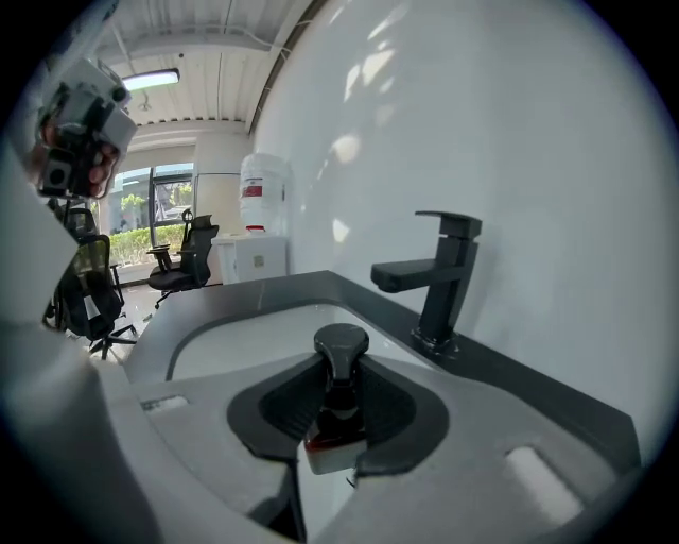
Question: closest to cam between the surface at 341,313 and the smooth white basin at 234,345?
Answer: The smooth white basin at 234,345.

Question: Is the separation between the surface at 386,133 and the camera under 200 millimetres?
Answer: No.

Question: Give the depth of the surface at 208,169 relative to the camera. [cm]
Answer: About 210.9 centimetres.

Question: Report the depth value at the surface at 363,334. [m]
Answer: About 0.110 metres.

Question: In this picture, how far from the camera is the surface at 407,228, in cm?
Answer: About 30.3 centimetres.

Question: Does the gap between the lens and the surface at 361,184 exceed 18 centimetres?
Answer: Yes.

